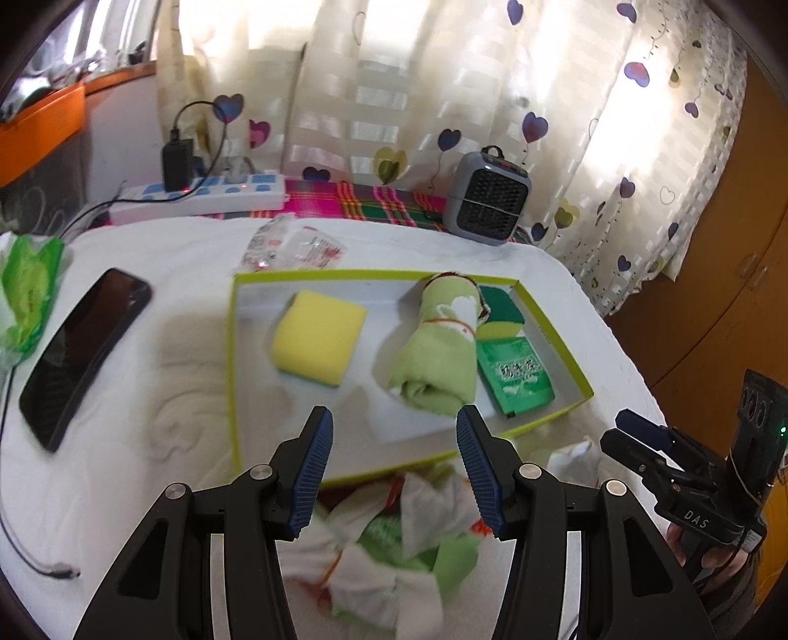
Where would the yellow sponge be in the camera's coordinate system (x right, y down, z forward)? Give x, y, z in millimetres.

-47, 2, 187

